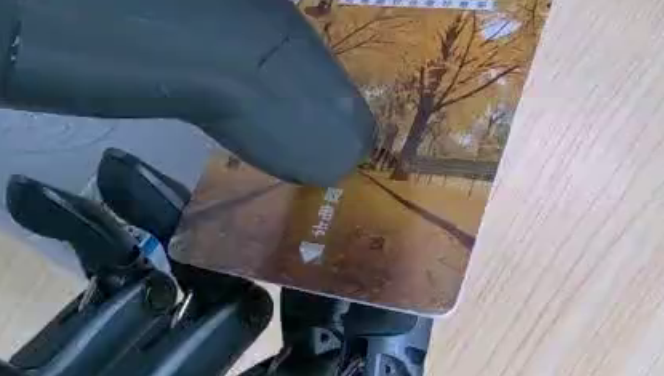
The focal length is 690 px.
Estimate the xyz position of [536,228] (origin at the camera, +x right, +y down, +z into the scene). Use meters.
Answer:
(0.079, 0.016, 0.263)

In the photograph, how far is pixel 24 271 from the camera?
0.714 feet

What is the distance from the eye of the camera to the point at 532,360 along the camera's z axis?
0.865 ft

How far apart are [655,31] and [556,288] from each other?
10.8 cm

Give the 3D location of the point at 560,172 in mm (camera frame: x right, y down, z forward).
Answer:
(88, -6, 265)

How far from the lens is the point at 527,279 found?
263mm

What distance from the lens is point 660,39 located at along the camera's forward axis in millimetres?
272

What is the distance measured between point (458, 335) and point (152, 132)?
0.431 ft

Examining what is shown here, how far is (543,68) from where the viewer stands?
0.262 metres

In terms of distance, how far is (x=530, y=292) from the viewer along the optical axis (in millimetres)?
263

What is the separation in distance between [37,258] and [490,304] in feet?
0.523

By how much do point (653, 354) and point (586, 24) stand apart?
13.6 cm

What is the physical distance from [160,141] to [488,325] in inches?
5.39

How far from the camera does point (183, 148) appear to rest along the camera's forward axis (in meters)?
0.221

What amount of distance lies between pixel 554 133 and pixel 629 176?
38mm

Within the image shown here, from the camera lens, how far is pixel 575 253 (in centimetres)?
26.7

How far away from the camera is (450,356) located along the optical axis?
0.838 ft

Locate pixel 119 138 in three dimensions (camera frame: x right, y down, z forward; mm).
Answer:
(-65, -15, 218)
